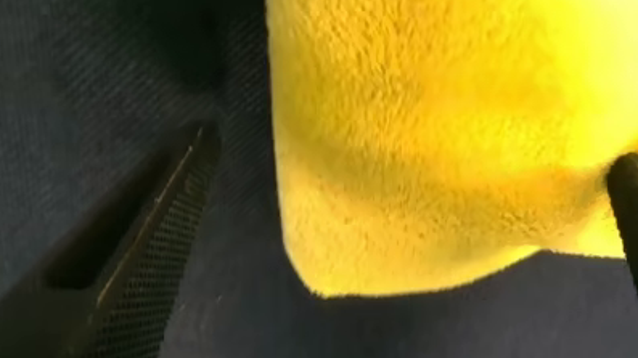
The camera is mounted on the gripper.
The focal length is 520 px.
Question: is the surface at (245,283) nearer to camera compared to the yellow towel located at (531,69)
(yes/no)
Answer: no

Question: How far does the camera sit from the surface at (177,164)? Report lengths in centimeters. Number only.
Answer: 11

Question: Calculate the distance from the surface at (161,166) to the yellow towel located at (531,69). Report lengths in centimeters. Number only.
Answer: 8

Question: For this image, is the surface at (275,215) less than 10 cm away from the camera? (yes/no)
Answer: no

